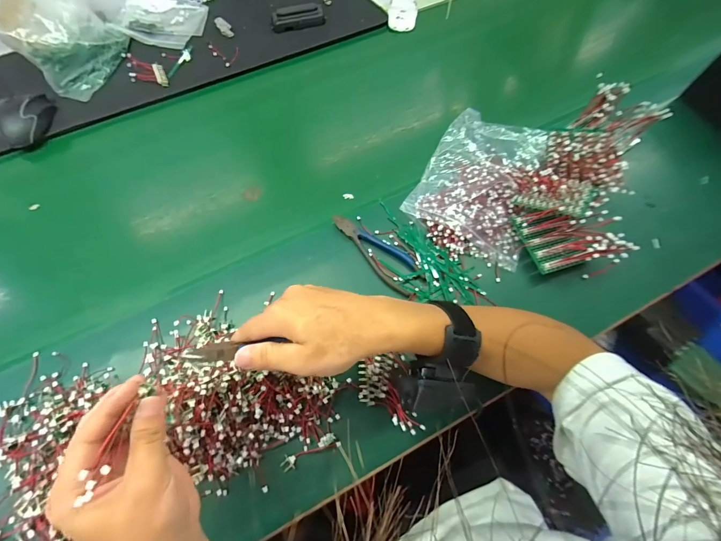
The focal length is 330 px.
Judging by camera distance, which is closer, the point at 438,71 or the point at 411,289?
the point at 411,289

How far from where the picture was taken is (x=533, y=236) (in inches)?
16.99

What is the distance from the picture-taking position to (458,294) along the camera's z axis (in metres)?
0.422

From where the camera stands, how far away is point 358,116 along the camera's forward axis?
626mm

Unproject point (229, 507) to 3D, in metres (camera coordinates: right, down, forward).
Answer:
(-0.135, 0.244, 0.337)

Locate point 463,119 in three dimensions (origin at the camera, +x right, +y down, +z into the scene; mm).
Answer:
(164, -241, 522)

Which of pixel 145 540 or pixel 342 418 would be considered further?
pixel 342 418

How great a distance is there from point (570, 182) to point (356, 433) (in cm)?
42.8

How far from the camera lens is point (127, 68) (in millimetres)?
618

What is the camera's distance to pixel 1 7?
54.8 cm

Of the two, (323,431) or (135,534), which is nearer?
(135,534)

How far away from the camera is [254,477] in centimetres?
34.5

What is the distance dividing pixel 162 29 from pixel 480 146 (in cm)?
71.0

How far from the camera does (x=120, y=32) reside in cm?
65.7

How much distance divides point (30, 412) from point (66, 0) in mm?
710

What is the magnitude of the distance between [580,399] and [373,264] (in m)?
0.259

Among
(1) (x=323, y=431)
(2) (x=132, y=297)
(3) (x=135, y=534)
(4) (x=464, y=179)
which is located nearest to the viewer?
(3) (x=135, y=534)

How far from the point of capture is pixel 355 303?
0.881ft

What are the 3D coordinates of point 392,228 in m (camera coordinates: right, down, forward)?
(0.045, -0.059, 0.459)

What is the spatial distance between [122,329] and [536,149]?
0.642 m

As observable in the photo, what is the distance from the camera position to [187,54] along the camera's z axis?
642 mm

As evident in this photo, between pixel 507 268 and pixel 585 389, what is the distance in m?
0.180

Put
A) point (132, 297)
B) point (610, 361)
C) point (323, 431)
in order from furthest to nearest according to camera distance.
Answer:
point (132, 297), point (323, 431), point (610, 361)
